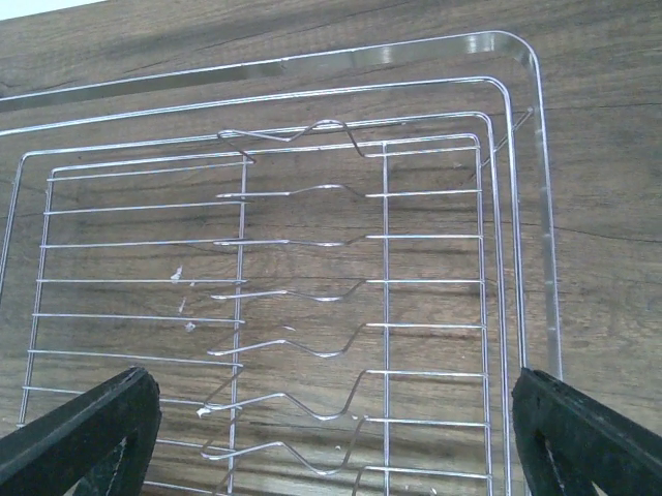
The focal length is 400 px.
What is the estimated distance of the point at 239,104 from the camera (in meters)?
0.35

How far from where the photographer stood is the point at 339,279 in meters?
0.31

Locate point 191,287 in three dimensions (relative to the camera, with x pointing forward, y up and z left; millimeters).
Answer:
(339, -34, 116)

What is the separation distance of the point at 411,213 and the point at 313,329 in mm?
115

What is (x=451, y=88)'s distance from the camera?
0.31 meters

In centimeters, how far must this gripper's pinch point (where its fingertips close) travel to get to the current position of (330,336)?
21.3

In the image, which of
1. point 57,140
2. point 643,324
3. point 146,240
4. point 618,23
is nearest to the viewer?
point 643,324

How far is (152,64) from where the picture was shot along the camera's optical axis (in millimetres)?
388

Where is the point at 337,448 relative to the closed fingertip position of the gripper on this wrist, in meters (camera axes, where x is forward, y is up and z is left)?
(0.196, -0.112, -0.005)

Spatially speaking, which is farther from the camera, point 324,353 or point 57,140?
point 57,140

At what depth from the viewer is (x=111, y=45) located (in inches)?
15.86

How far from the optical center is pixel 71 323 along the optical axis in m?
0.36

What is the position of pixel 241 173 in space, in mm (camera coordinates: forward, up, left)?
(345, 64, 75)

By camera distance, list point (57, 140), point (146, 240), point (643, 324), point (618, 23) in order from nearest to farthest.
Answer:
point (643, 324), point (618, 23), point (146, 240), point (57, 140)

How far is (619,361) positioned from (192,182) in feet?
1.14

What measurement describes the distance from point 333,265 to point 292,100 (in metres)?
0.15

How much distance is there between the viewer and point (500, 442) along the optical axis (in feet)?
0.88

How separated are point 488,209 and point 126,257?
30.7 centimetres

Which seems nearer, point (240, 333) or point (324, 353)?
point (324, 353)

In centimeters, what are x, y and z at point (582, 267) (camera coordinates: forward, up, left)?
(27.1, -1.3, -17.2)

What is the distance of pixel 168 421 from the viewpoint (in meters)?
0.33

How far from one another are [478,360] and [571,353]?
0.06 metres

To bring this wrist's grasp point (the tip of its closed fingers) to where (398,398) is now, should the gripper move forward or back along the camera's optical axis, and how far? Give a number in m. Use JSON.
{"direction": "forward", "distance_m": 0.192}

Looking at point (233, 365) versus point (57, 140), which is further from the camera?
point (57, 140)

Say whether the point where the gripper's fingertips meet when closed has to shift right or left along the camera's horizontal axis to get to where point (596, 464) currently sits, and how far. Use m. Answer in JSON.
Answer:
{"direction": "right", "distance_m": 0.043}

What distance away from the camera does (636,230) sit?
0.27m

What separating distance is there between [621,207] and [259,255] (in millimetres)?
264
